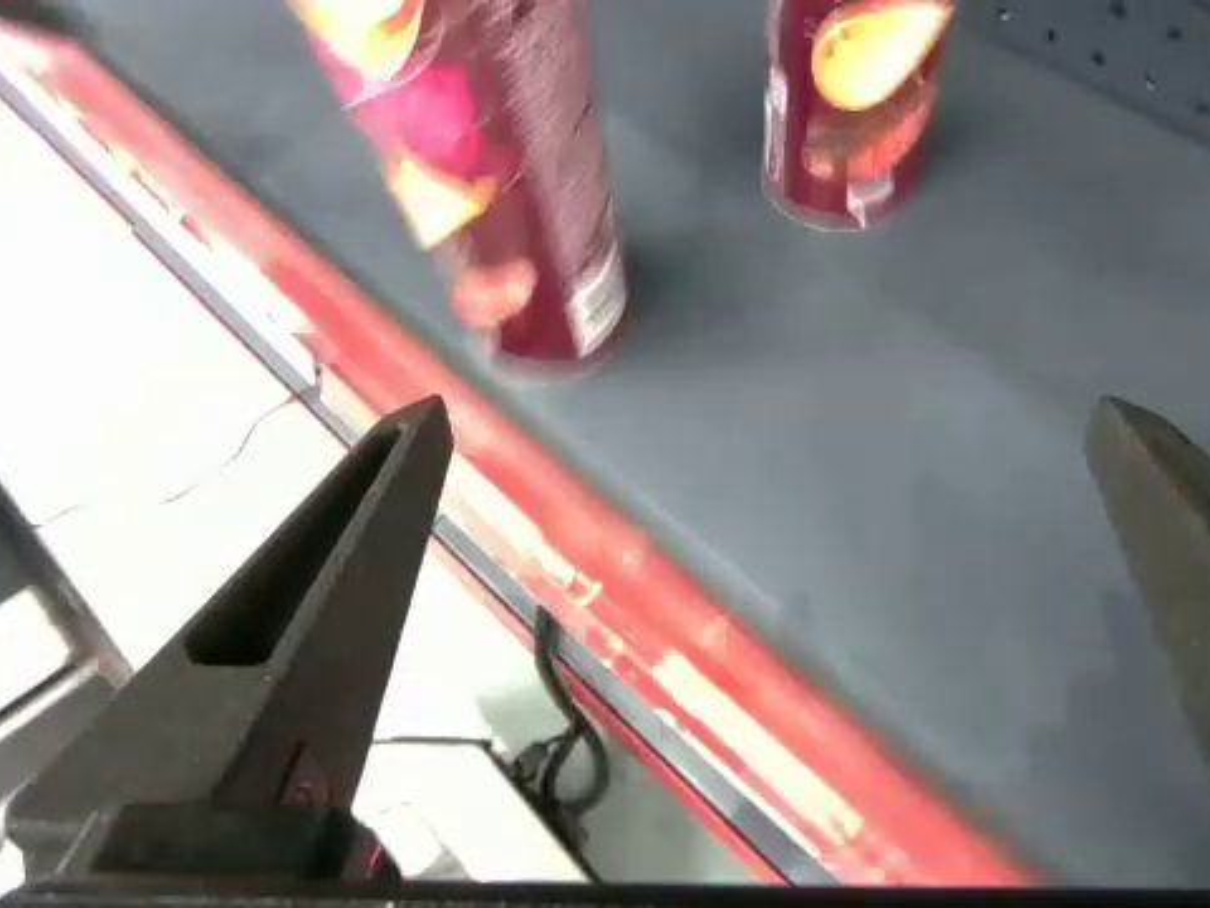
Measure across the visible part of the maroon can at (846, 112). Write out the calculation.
Real size: about 6.2 cm
Edge pixels: (766, 109), (930, 116)
Apparent size = sqrt((930 - 766)^2 + (116 - 109)^2) = 164 px
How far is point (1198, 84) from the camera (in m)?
0.357
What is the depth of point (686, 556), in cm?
28.9
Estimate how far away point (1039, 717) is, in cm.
25.8
